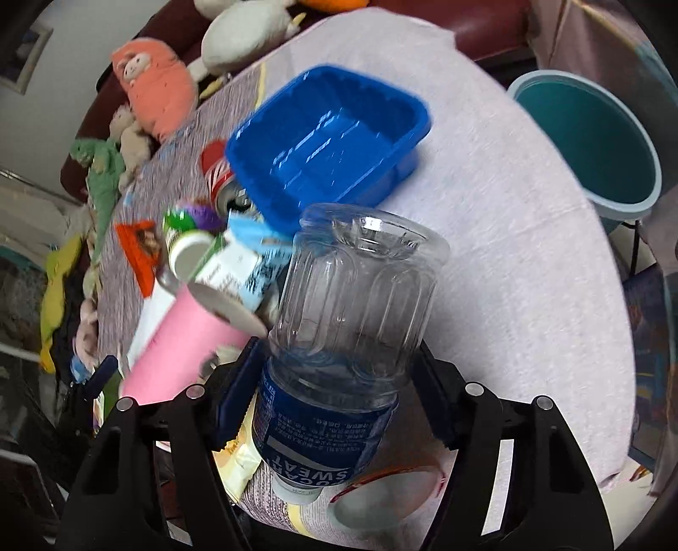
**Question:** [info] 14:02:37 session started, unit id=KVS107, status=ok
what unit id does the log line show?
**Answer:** KVS107

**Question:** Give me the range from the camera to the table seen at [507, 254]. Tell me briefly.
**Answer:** About 0.132 m from the camera.

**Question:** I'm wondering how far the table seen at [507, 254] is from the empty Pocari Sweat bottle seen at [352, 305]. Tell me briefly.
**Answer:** Straight line: 0.112 m.

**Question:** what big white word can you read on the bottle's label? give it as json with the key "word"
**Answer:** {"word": "SWEAT"}

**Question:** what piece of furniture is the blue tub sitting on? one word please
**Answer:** table

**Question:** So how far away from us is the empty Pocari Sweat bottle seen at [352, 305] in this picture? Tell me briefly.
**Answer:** About 0.082 m from the camera.

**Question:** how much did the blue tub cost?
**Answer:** can't tell from the photo

